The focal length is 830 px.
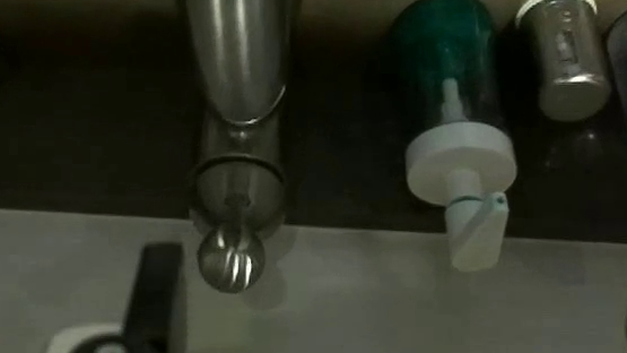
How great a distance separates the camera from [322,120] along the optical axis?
0.553 meters

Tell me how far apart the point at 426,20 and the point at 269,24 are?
25.4 cm

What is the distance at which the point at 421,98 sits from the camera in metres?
0.486

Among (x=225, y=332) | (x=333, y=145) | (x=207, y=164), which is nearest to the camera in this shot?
(x=207, y=164)

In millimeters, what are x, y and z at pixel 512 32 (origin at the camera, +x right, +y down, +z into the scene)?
(122, -89, 523)

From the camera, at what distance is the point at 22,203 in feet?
1.689

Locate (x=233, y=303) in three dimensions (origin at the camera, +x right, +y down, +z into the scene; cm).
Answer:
(-4.9, 7.8, 50.3)

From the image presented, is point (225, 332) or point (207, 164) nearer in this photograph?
point (207, 164)

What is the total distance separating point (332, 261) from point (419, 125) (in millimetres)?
107

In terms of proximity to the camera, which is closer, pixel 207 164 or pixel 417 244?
pixel 207 164

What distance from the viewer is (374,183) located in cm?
54.1

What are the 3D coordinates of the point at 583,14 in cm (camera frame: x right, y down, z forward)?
(15.6, -9.4, 49.6)

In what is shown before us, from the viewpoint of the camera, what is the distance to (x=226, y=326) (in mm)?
495

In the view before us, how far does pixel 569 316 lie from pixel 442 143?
154mm

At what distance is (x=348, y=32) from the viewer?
20.87 inches

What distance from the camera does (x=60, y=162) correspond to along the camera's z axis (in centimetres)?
52.5

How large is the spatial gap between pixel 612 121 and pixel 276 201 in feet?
0.897

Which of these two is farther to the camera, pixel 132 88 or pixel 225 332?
pixel 132 88

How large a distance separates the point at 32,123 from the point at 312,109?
0.606 feet

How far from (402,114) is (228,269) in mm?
174

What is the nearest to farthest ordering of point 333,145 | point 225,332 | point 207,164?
point 207,164
point 225,332
point 333,145

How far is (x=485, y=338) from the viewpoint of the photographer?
1.661ft

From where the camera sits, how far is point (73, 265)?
50.2 centimetres
